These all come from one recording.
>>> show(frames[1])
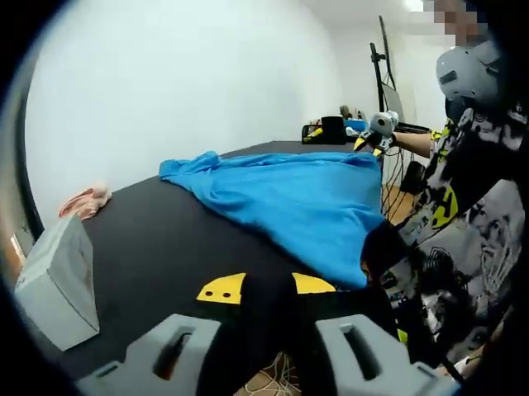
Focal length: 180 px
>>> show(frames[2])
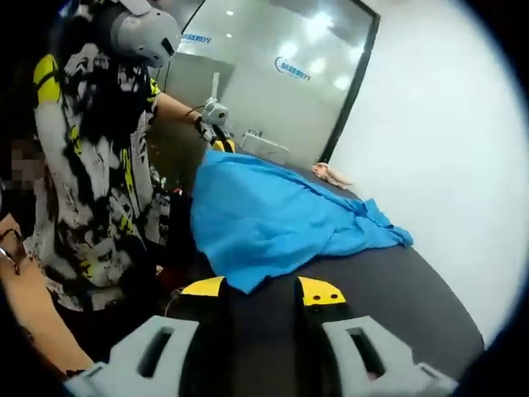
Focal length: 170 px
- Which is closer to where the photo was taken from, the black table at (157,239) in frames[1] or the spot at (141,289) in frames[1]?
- the spot at (141,289) in frames[1]
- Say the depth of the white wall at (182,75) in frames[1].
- 55.1 cm
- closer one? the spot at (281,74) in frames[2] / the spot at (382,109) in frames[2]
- the spot at (382,109) in frames[2]
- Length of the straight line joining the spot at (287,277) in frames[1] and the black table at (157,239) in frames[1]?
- 15.6 cm
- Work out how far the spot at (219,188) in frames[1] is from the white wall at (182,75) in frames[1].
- 64.2 cm
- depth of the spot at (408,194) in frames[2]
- 52.5 cm
